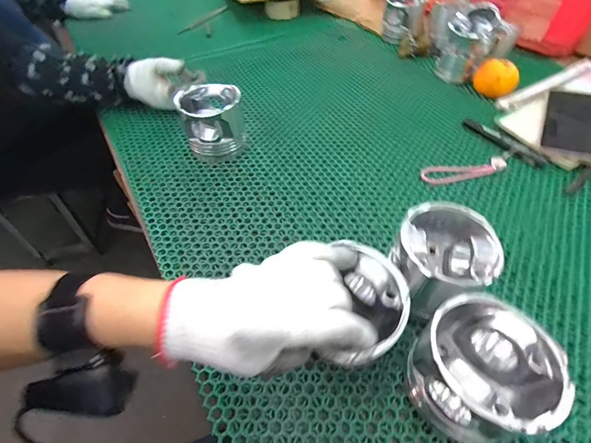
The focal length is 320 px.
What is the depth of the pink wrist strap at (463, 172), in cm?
48.6
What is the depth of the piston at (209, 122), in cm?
50.8
